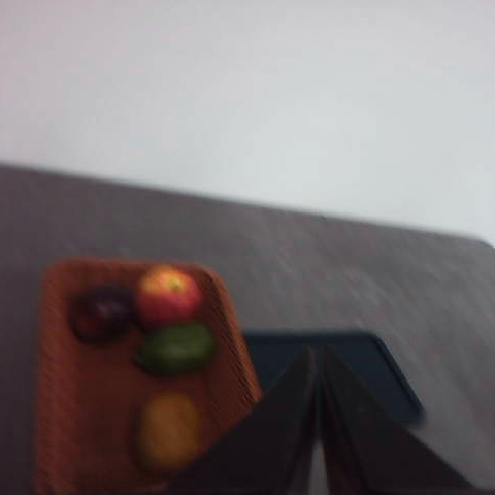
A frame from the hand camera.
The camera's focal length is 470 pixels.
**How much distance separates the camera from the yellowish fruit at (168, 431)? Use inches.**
16.2 in

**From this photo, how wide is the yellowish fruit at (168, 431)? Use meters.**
0.057 m

